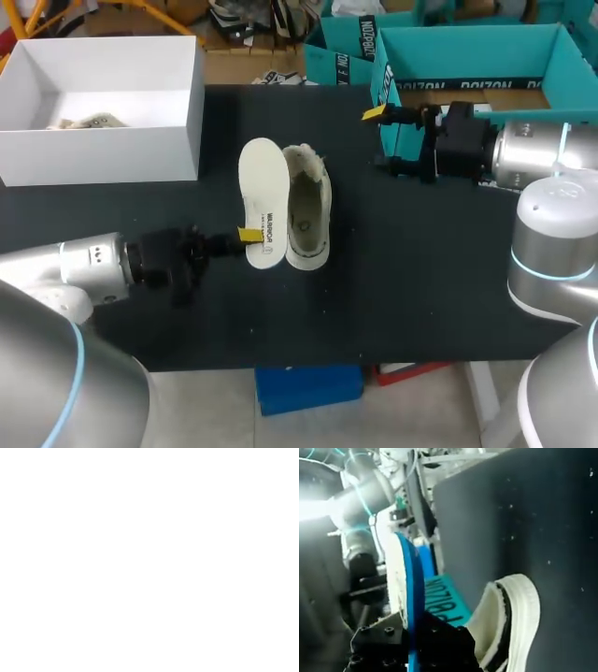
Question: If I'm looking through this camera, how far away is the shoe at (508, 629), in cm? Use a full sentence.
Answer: Seen from the camera, the shoe at (508, 629) lies at a depth of 19.5cm.

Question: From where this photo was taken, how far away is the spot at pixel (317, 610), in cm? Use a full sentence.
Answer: The depth at the spot at pixel (317, 610) is 296.9cm.

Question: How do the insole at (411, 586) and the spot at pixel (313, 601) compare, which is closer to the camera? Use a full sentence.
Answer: Between the insole at (411, 586) and the spot at pixel (313, 601), the one closer to the camera is the insole at (411, 586).

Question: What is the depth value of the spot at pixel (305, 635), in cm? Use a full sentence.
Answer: The spot at pixel (305, 635) has a depth from the camera of 244.6cm.

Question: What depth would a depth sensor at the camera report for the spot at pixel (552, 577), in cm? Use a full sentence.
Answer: The z-distance from the camera to the spot at pixel (552, 577) is 16.7cm.

